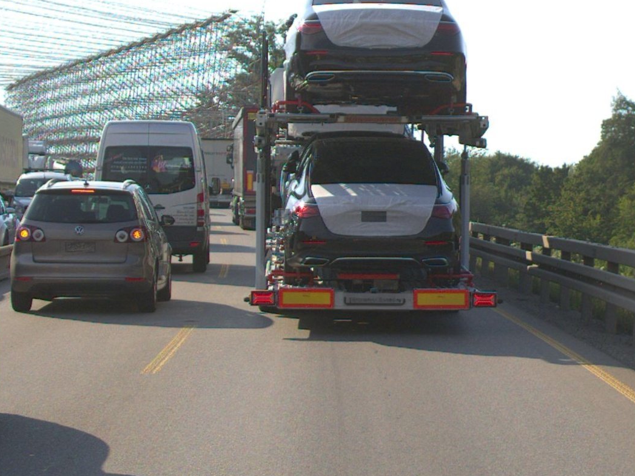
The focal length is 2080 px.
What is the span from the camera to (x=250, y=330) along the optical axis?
2154cm

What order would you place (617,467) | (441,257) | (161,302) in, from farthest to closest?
(161,302) > (441,257) > (617,467)

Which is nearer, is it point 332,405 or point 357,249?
point 332,405

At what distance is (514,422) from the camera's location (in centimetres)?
1355

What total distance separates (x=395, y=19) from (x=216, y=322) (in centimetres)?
429

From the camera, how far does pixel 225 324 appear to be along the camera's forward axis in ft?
74.6

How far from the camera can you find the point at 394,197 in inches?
814

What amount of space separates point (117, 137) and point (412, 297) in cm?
1527

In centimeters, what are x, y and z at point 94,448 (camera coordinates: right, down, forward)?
(-130, 122, 1217)

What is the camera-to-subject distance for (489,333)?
838 inches

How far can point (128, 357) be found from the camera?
18509 millimetres

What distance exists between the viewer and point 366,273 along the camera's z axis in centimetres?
2242

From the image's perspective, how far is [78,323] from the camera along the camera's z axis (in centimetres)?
2248

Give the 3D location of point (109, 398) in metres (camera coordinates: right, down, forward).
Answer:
(-1.50, 1.15, 15.05)

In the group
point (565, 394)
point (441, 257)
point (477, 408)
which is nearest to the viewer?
point (477, 408)

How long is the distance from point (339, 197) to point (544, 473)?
977cm

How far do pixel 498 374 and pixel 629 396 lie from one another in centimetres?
184

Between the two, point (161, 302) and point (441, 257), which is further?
point (161, 302)

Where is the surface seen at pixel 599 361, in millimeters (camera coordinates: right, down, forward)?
(2478, 1077, 18217)

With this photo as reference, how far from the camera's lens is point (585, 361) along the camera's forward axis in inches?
719

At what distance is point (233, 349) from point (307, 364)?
1668 mm

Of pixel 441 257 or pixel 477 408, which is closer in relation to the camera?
pixel 477 408

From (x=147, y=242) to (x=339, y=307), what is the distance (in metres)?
4.26
